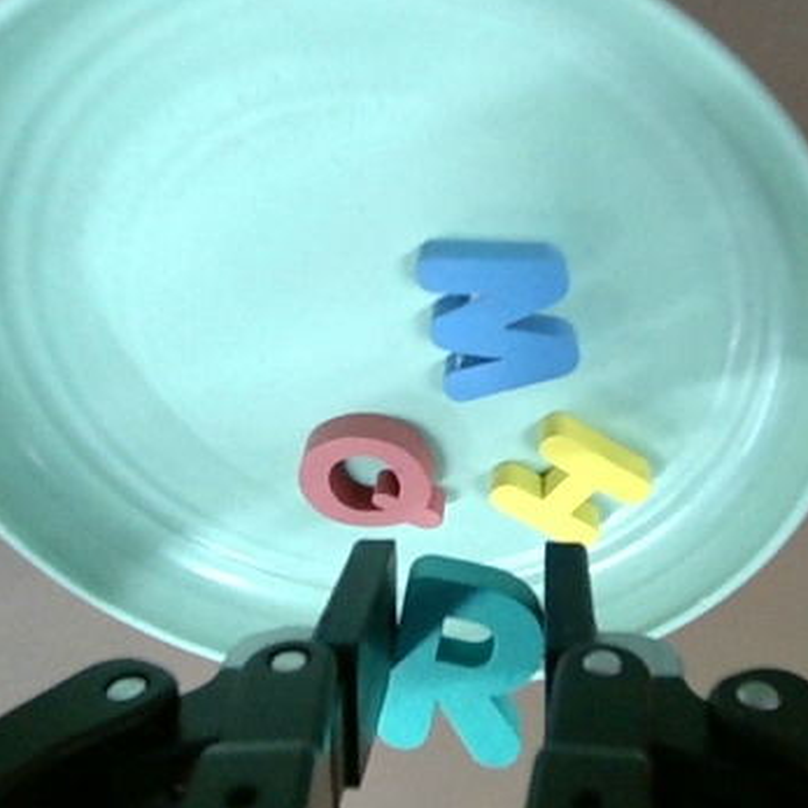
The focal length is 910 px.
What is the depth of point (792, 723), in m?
0.104
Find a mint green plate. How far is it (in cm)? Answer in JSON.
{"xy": [161, 187], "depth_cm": 18.7}
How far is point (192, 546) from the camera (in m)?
0.237
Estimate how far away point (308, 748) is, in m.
0.092
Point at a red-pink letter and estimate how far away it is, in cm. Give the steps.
Location: (406, 492)
Edges: (301, 468), (434, 472)
Size in pixels = √((434 − 301)² + (472 − 468)²) = 133 px
Real size ≈ 3.3 cm
Distance = focal length × real size / size in pixels = 910 × 3.3 / 133 = 22.6 cm
